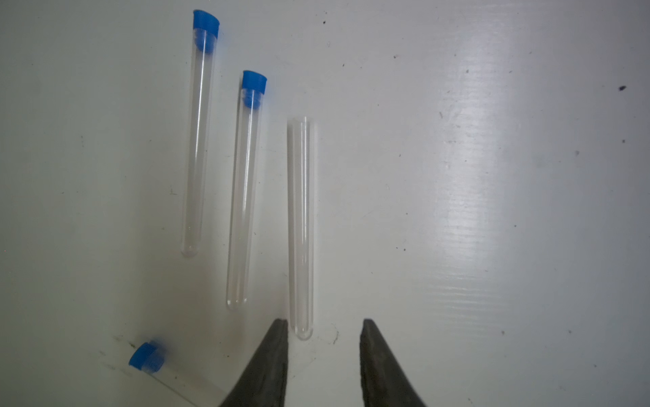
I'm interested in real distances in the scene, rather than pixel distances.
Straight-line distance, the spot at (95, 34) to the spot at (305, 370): 11.7 inches.
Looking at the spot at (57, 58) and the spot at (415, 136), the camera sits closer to the spot at (415, 136).
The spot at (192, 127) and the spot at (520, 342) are 11.1 inches apart.
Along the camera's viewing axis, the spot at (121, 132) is 7.1 inches out.
